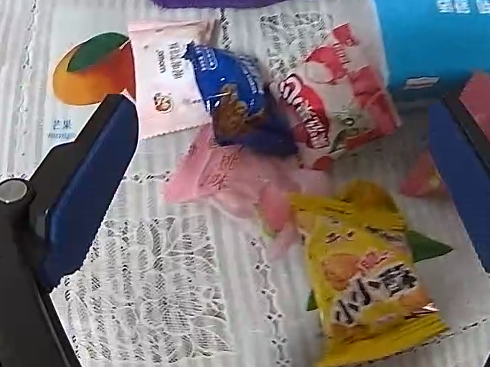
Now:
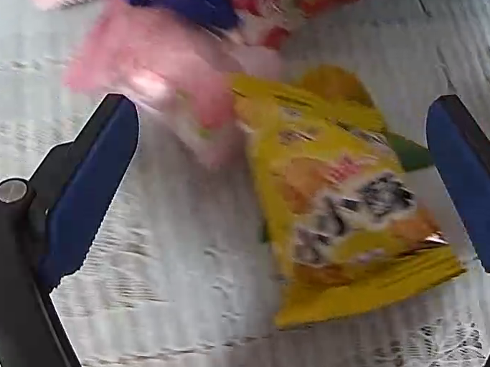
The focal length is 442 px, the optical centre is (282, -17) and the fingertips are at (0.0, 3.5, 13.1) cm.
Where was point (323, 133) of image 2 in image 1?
[356, 236]
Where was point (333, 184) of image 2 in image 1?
[363, 271]
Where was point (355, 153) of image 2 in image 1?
[378, 250]
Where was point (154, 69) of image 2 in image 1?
[233, 187]
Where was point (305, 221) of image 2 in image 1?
[342, 295]
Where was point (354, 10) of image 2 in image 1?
[385, 139]
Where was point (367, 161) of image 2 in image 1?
[387, 256]
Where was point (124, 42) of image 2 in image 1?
[210, 167]
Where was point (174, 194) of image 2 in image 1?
[246, 276]
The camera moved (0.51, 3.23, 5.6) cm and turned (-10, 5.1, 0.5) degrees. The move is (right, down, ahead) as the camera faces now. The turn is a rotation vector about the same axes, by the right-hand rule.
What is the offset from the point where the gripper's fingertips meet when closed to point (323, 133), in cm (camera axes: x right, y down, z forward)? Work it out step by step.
In image 1: (356, 236)
Lens distortion: too large to triangulate
Depth ≈ 13.1 cm
Right of the camera ≈ 1.2 cm
Down from the camera ≈ 4.6 cm
Offset = (right, down, depth) − fingertips = (1.2, 4.6, 13.1) − (0.0, 3.5, 13.1) = (1.2, 1.1, 0.0) cm
Would the fingertips close on that exact spot? maybe
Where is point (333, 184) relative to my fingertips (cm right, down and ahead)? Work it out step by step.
In image 1: (363, 271)
Lens distortion: too large to triangulate
Depth ≈ 11.5 cm
Right of the camera ≈ 1.4 cm
Down from the camera ≈ 5.7 cm
Offset = (right, down, depth) − fingertips = (1.4, 5.7, 11.5) − (0.0, 3.5, 13.1) = (1.4, 2.2, -1.6) cm
Would the fingertips close on that exact spot? maybe
